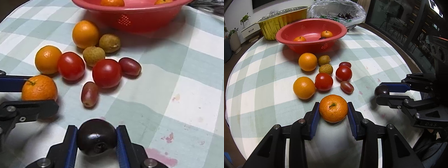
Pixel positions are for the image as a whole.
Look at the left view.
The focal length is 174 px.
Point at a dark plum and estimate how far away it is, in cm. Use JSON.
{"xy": [96, 137], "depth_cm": 10.9}
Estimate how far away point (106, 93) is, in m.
0.184
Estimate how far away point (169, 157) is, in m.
0.129
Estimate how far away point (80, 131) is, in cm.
11.5
